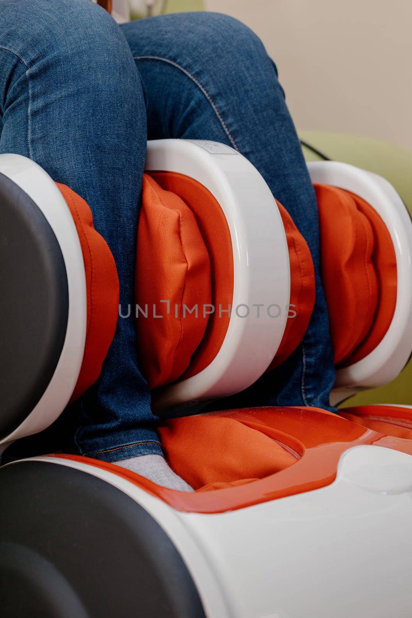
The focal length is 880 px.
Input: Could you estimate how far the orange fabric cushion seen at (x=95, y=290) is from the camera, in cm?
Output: about 95.4 cm
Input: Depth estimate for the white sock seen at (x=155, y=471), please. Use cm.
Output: about 98.6 cm
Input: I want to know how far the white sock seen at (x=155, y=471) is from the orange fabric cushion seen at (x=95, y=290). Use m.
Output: about 0.215 m
